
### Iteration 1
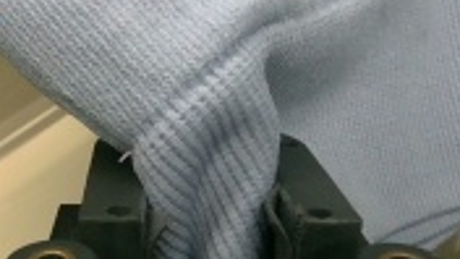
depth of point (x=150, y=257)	0.089m
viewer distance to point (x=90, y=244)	0.079m

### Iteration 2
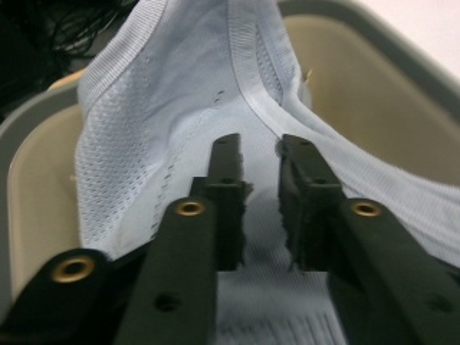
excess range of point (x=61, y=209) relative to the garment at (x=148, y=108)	0.033m

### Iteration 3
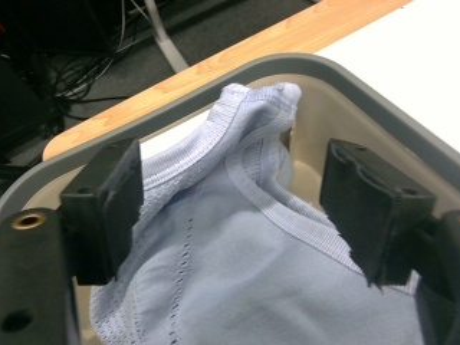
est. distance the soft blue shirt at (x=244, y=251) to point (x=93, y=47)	1.580m
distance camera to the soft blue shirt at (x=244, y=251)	0.157m

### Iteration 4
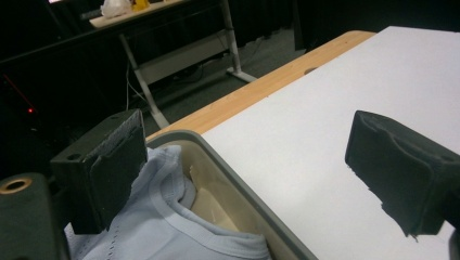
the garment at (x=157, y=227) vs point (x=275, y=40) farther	point (x=275, y=40)
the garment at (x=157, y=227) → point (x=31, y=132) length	1.334m
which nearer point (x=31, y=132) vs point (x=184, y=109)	point (x=31, y=132)
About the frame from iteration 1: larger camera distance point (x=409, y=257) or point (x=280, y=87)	point (x=280, y=87)
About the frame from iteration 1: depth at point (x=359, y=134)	0.131m
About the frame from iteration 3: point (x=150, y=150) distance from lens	0.171m
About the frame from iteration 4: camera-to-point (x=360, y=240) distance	0.214m
